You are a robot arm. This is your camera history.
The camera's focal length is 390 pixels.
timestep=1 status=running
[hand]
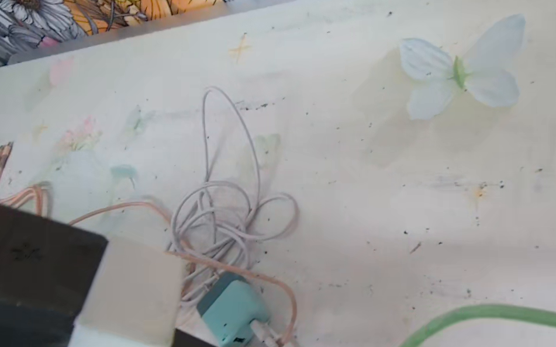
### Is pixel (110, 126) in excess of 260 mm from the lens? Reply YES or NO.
YES.

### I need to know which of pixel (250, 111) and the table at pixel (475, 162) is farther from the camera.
pixel (250, 111)

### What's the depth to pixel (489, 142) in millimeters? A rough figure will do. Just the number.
279

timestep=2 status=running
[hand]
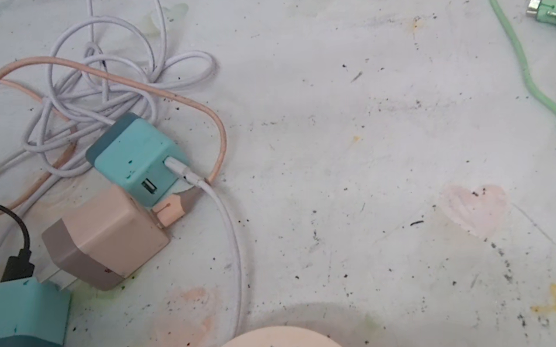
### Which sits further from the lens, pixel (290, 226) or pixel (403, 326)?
pixel (290, 226)

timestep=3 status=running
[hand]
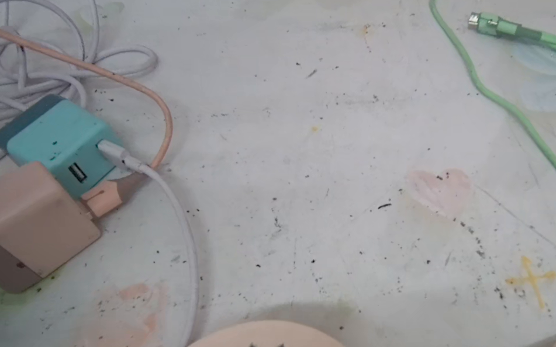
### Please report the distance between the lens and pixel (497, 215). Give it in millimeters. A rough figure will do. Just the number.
194

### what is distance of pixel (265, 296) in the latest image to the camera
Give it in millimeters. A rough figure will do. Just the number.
190

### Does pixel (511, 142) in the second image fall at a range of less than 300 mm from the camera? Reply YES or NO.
YES.

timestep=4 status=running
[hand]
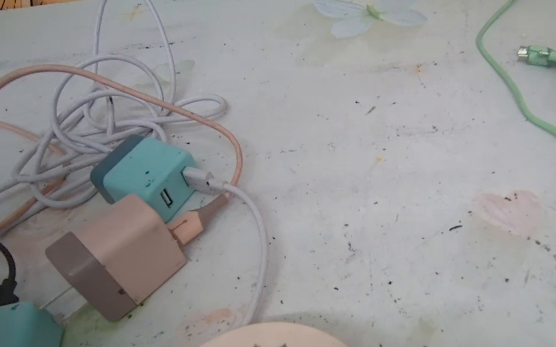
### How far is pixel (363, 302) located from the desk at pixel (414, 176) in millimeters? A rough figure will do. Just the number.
88

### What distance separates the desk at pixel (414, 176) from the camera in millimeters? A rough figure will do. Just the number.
235

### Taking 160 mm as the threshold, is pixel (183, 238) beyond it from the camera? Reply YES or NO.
YES.

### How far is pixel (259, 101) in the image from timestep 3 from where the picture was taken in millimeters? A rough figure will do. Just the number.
277

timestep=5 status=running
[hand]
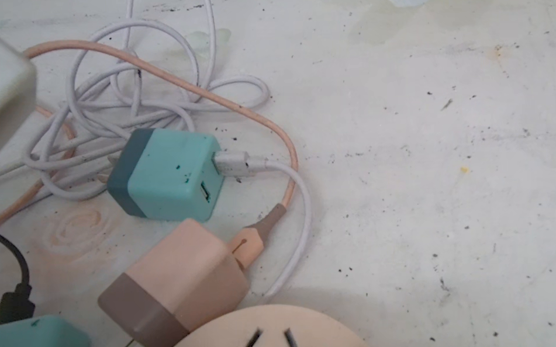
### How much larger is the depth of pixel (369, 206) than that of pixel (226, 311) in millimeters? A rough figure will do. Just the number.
30

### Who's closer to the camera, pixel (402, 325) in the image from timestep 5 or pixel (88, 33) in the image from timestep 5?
pixel (402, 325) in the image from timestep 5

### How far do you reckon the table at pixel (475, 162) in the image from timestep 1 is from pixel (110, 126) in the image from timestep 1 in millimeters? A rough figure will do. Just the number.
443

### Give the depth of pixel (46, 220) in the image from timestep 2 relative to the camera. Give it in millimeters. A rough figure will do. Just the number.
299

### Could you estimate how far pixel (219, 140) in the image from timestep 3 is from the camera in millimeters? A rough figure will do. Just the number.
260

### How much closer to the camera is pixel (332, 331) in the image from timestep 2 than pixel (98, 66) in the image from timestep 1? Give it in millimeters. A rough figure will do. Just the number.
434

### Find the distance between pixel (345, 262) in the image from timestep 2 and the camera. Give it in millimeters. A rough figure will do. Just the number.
214

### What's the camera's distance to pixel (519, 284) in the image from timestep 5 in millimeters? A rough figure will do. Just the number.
159

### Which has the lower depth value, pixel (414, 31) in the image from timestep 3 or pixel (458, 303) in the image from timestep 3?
pixel (458, 303) in the image from timestep 3

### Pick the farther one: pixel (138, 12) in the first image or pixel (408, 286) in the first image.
pixel (138, 12) in the first image

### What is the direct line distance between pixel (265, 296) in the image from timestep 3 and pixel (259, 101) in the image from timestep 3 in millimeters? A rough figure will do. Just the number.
132

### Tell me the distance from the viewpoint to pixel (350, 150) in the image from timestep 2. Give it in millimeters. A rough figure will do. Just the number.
253

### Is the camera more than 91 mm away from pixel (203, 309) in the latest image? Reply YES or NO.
YES.

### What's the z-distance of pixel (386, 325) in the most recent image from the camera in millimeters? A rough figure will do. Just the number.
162

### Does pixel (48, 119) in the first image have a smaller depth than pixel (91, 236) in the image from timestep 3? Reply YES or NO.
NO.

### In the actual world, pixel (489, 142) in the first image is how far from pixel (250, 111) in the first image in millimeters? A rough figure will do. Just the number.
241

